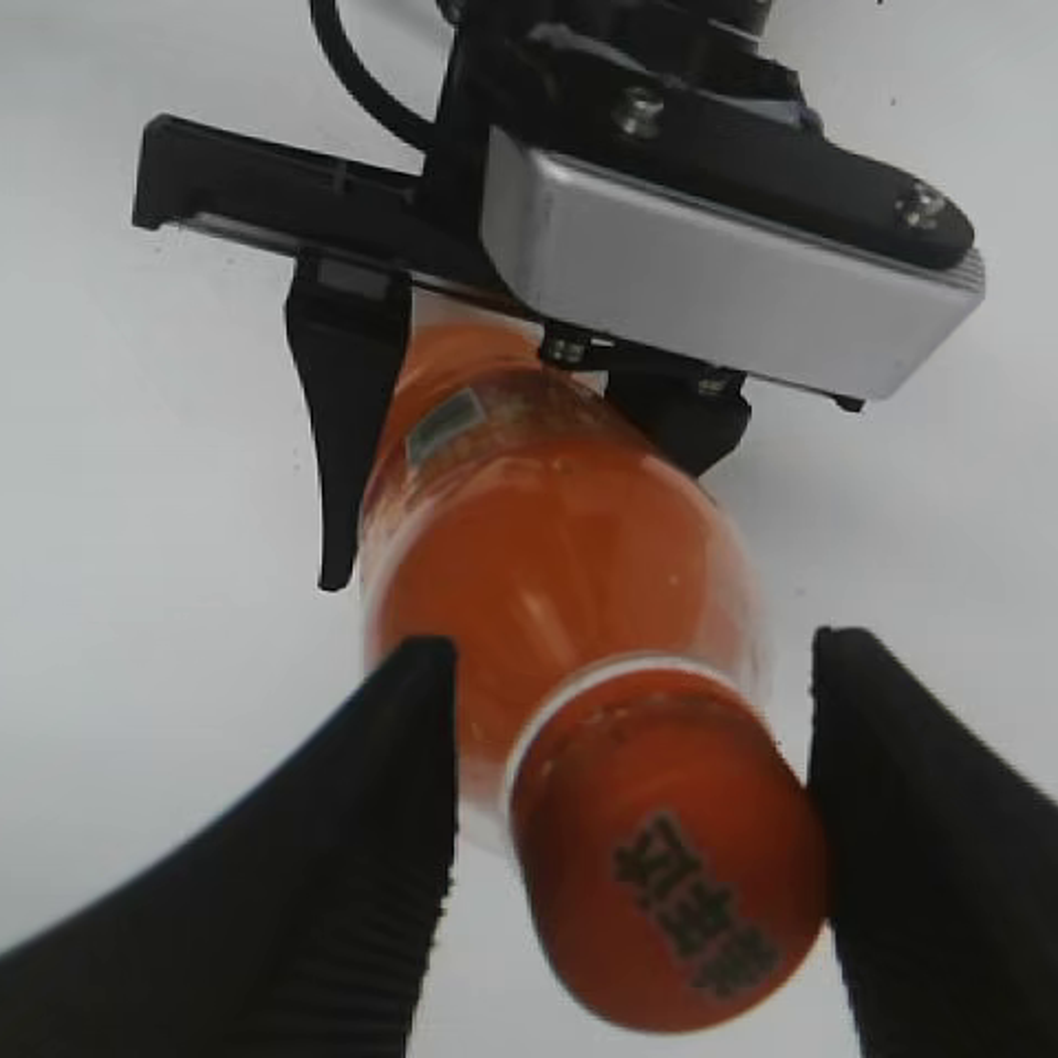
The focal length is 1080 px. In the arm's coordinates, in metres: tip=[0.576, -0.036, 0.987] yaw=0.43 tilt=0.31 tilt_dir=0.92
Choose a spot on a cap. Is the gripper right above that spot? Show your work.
Cap: pixel (682, 871)
Where the gripper would land: (641, 714)
Offset right in the picture ≈ -0.006 m (as if seen from straight overhead; perspective puts the point's pixel right of the landing spot)
Offset up in the picture ≈ 0.003 m
Picture right, in the arm's axes = (cos(yaw), sin(yaw)) = (cos(0.43), sin(0.43)) = (0.909, 0.417)
Picture up, in the arm's axes = (-sin(yaw), cos(yaw)) = (-0.417, 0.909)
Move = offset right × picture right + offset up × picture up = -0.006 × (0.909, 0.417) + 0.003 × (-0.417, 0.909) = (-0.007, 0.000) m
New position = tip + move = (0.576, -0.036) + (-0.007, 0.000) = (0.569, -0.036) m
Distance to move = √((-0.007)² + 0.000²) = 0.007 m
Lined up (within 0.02 m)? 0.007 < 0.02, so yes
